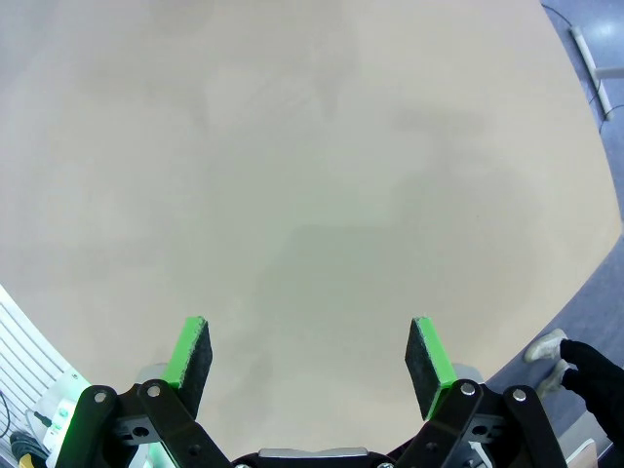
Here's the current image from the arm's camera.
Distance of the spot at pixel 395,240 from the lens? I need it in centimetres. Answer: approx. 28.9 cm
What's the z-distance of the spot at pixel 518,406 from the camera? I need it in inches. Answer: approx. 3.1 in
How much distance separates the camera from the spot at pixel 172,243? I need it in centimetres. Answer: approx. 25.9 cm
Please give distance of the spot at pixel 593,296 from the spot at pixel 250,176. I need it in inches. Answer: approx. 83.0 in
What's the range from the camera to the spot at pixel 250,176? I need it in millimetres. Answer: approx. 256 mm
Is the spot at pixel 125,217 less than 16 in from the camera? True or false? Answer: true
